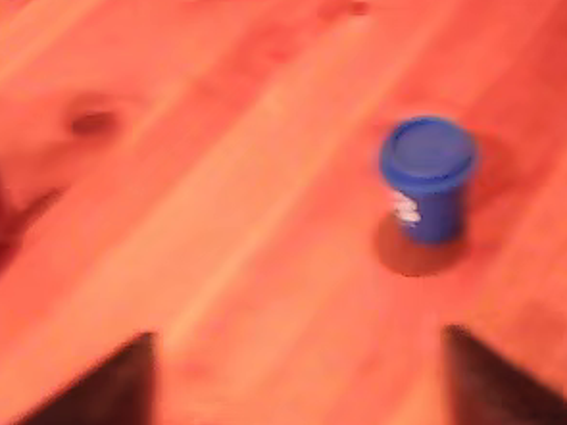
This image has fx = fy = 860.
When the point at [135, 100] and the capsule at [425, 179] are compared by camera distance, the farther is the point at [135, 100].
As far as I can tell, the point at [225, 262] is 31 cm from the camera.
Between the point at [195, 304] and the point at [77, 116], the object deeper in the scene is the point at [77, 116].
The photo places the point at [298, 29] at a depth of 39 cm.
